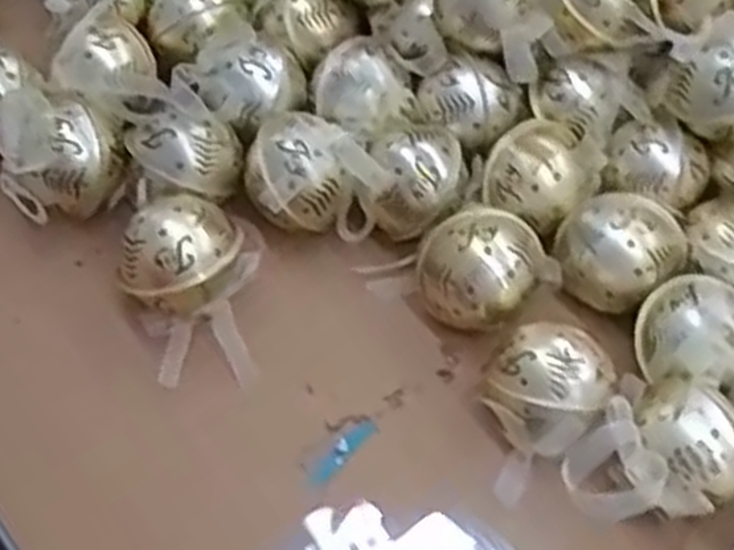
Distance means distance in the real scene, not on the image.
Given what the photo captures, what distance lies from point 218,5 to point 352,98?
92 millimetres

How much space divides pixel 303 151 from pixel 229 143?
0.039 m

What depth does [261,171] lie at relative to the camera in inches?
19.54

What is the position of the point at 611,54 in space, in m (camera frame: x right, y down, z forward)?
(0.126, -0.114, 0.529)

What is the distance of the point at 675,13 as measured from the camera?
0.530 meters

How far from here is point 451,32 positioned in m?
0.527

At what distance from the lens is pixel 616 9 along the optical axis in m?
0.504

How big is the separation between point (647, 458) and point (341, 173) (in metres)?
0.194

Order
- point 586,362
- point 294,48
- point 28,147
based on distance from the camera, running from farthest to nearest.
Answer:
point 294,48 > point 28,147 > point 586,362

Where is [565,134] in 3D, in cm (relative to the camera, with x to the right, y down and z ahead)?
(10.0, -7.1, 51.8)

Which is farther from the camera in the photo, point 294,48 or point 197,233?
point 294,48

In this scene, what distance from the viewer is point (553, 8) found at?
51.6 cm

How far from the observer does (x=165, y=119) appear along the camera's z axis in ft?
1.628

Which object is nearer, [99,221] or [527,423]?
[527,423]

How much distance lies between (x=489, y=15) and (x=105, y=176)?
0.205 m

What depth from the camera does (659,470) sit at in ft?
1.384

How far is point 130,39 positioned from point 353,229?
15.1 centimetres

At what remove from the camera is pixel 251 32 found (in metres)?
0.534

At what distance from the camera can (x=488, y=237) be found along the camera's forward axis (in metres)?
0.469

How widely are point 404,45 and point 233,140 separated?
0.118 metres

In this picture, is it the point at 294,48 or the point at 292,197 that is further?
the point at 294,48

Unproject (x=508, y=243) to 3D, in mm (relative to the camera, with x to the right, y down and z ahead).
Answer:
(65, -14, 471)

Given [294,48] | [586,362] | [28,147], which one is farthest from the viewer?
[294,48]
